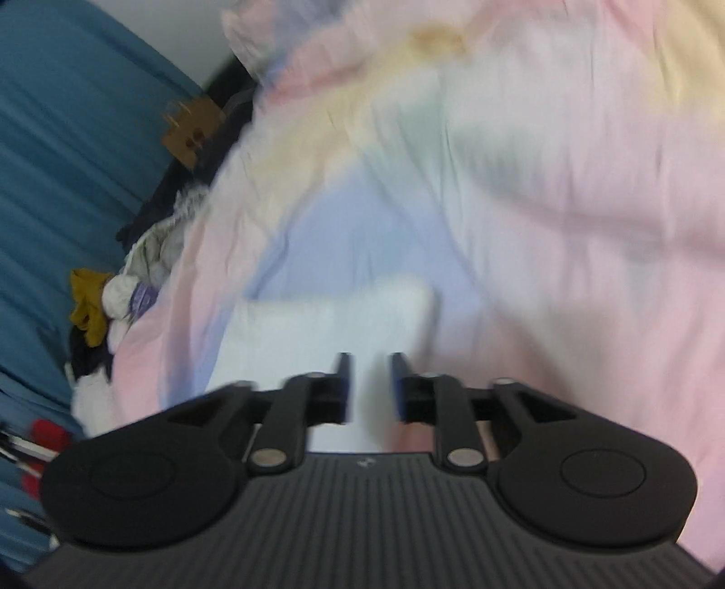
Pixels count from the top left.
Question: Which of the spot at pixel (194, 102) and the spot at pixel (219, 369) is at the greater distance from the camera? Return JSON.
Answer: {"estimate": "spot at pixel (194, 102)"}

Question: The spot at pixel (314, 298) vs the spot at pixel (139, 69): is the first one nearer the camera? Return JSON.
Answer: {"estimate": true}

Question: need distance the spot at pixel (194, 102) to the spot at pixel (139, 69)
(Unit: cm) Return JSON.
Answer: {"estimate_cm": 52}

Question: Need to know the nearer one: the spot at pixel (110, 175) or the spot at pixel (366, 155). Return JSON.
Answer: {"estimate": "spot at pixel (366, 155)"}

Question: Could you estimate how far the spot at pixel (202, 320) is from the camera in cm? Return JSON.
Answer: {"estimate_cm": 40}

